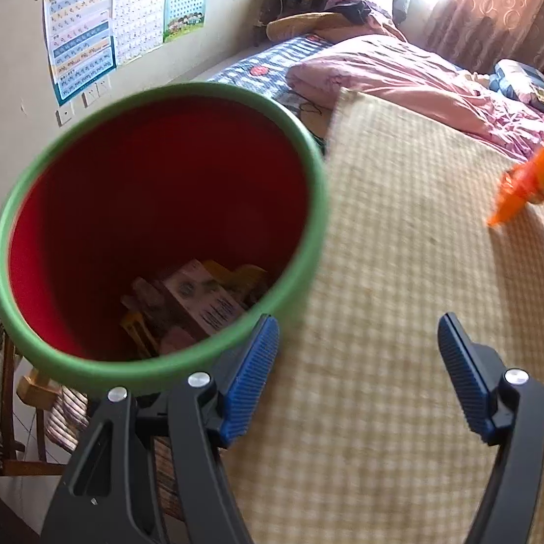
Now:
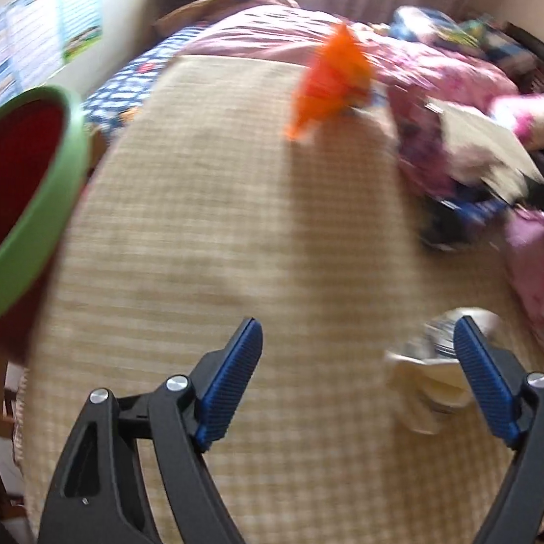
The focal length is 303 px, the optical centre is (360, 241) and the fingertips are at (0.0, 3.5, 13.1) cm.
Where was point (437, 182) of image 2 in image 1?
out of view
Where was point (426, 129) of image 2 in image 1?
out of view
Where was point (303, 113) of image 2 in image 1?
[502, 206]
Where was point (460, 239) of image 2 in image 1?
out of view
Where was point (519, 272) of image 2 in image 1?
out of view
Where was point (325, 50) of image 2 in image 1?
[539, 159]
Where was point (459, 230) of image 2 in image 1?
out of view
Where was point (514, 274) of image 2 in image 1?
out of view
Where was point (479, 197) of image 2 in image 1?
out of view
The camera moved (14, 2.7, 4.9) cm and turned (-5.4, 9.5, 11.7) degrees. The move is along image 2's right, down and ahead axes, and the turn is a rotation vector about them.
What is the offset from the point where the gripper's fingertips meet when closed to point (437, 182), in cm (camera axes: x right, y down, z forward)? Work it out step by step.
Match in image 1: out of view, so can't triangulate
Depth ≈ 25.0 cm
Right of the camera ≈ 6.6 cm
Down from the camera ≈ -5.0 cm
From the fingertips = (right, down, depth) - fingertips = (6.6, -5.0, 25.0) - (0.0, 3.5, 13.1) = (6.6, -8.5, 11.9) cm
Between the fingers? no
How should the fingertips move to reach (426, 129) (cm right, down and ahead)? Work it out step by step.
Match in image 1: out of view, so can't triangulate
Depth ≈ 25.1 cm
Right of the camera ≈ 5.8 cm
Down from the camera ≈ -9.9 cm
From the fingertips = (right, down, depth) - fingertips = (5.8, -9.9, 25.1) - (0.0, 3.5, 13.1) = (5.8, -13.4, 12.0) cm
Between the fingers? no
